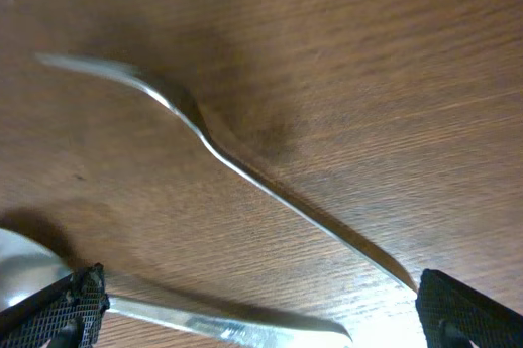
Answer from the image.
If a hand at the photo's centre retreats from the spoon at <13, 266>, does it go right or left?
right
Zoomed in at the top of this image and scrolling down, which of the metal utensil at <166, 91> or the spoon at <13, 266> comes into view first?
the metal utensil
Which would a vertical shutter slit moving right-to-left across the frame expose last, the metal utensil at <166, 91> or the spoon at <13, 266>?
the spoon
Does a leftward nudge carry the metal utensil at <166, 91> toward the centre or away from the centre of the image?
away from the centre
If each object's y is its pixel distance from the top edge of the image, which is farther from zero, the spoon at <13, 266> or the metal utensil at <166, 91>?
the spoon
